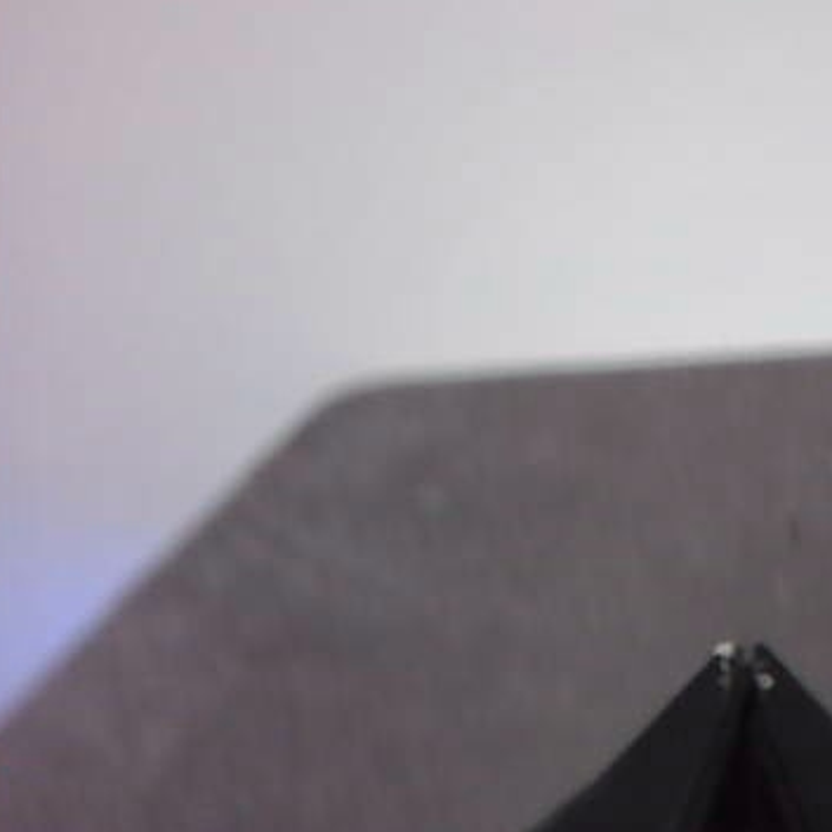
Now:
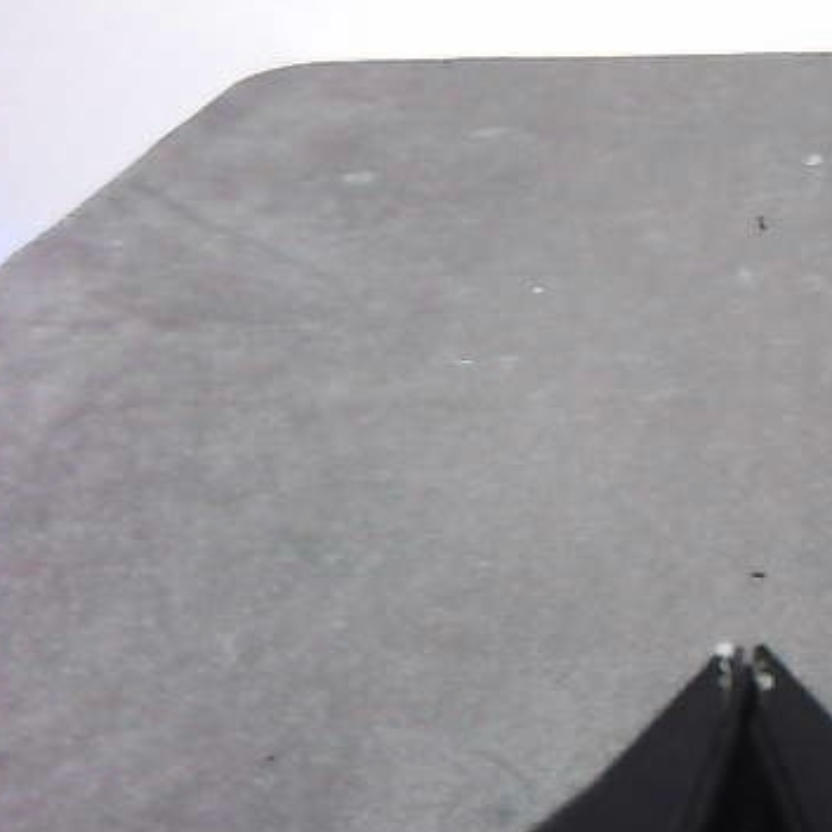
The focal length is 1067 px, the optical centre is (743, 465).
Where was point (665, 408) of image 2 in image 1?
hidden
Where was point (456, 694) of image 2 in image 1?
out of view
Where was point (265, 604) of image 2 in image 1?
out of view
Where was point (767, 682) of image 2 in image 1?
on the gripper
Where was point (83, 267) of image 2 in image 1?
[187, 600]
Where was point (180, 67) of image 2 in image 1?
[272, 389]
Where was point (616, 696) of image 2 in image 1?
out of view
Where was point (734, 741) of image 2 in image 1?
on the gripper
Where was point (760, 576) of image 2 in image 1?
out of view
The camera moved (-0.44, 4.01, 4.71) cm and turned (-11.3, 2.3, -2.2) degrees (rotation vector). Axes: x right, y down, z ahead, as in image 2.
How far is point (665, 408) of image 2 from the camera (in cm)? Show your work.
Same point in image 1: hidden, so can't triangulate
Depth by eye ~ 38.3 cm
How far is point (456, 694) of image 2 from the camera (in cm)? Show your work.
Same point in image 1: out of view, so can't triangulate
Depth by eye ~ 27.8 cm
